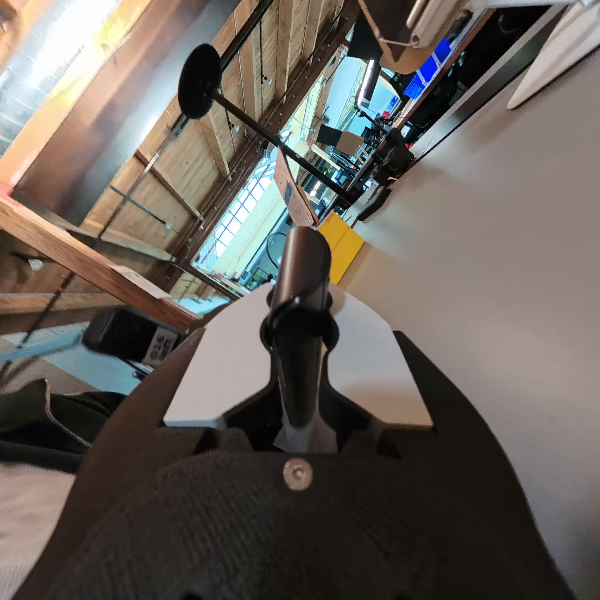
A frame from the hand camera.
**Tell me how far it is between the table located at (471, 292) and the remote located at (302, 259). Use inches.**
Approx. 6.0 inches.

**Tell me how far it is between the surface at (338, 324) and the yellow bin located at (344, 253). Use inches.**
Approx. 19.0 inches.

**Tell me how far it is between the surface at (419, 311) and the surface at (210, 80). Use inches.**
Approx. 81.3 inches.

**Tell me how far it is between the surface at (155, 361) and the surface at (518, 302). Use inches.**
Approx. 11.9 inches.

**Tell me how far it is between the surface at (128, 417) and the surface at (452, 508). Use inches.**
Approx. 2.9 inches.

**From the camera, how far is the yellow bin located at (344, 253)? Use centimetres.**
Approx. 56.1 centimetres.

